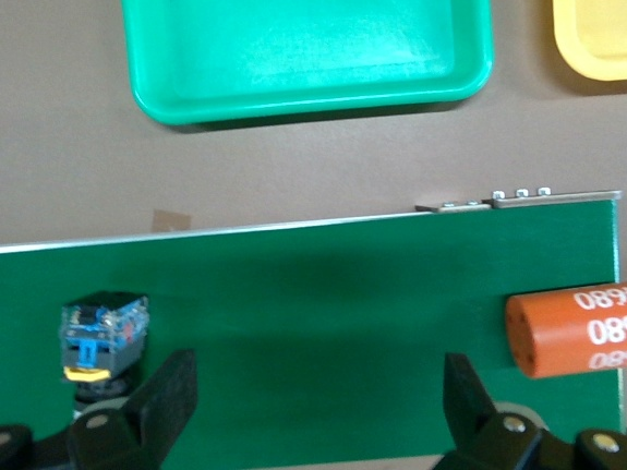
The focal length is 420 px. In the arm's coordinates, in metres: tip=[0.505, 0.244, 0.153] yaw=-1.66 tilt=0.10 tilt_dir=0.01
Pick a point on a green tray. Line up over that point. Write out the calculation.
Green tray: pixel (241, 31)
Going straight down, the gripper lands at: (333, 306)
Error right in the image ≈ -0.069 m
Error up in the image ≈ 0.192 m
Image right, in the arm's axes = (cos(yaw), sin(yaw)) = (cos(-1.66), sin(-1.66)) = (-0.089, -0.996)
Image up, in the arm's axes = (-sin(yaw), cos(yaw)) = (0.996, -0.089)
Move = error right * image right + error up * image up = -0.069 * (-0.089, -0.996) + 0.192 * (0.996, -0.089) = (0.197, 0.052) m
Target = tip + move = (0.505, 0.244) + (0.197, 0.052) = (0.702, 0.296) m
Distance to move = sqrt(0.197^2 + 0.052^2) = 0.204 m
Already lined up (within 0.02 m)? 0.204 >= 0.02, so no
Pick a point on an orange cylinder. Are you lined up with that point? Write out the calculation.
Orange cylinder: pixel (604, 327)
Going straight down, the gripper lands at: (333, 306)
Error right in the image ≈ 0.147 m
Error up in the image ≈ -0.006 m
Image right, in the arm's axes = (cos(yaw), sin(yaw)) = (cos(-1.66), sin(-1.66)) = (-0.089, -0.996)
Image up, in the arm's axes = (-sin(yaw), cos(yaw)) = (0.996, -0.089)
Move = error right * image right + error up * image up = 0.147 * (-0.089, -0.996) + (-0.006) * (0.996, -0.089) = (-0.019, -0.146) m
Target = tip + move = (0.505, 0.244) + (-0.019, -0.146) = (0.486, 0.098) m
Distance to move = sqrt((-0.019)^2 + (-0.146)^2) = 0.147 m
Lined up (within 0.02 m)? 0.147 >= 0.02, so no
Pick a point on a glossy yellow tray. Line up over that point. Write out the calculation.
Glossy yellow tray: pixel (624, 0)
Going straight down, the gripper lands at: (333, 306)
Error right in the image ≈ 0.216 m
Error up in the image ≈ 0.210 m
Image right, in the arm's axes = (cos(yaw), sin(yaw)) = (cos(-1.66), sin(-1.66)) = (-0.089, -0.996)
Image up, in the arm's axes = (-sin(yaw), cos(yaw)) = (0.996, -0.089)
Move = error right * image right + error up * image up = 0.216 * (-0.089, -0.996) + 0.210 * (0.996, -0.089) = (0.190, -0.234) m
Target = tip + move = (0.505, 0.244) + (0.190, -0.234) = (0.695, 0.010) m
Distance to move = sqrt(0.190^2 + (-0.234)^2) = 0.301 m
Already lined up (within 0.02 m)? 0.301 >= 0.02, so no
